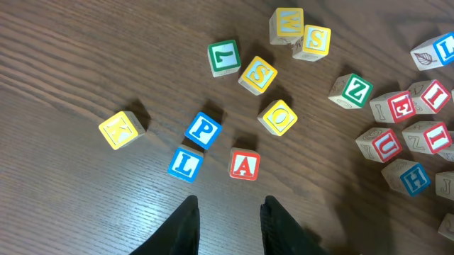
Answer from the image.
Q1. For a two-finger grasp, how wide is the block @ x=122, y=129? Use meters.
A1. 0.036 m.

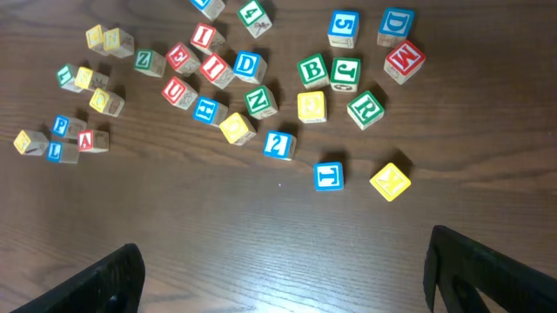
Q2. For a two-finger grasp, how wide is the blue-lettered cube @ x=279, y=146? Use meters.
A2. 0.036 m.

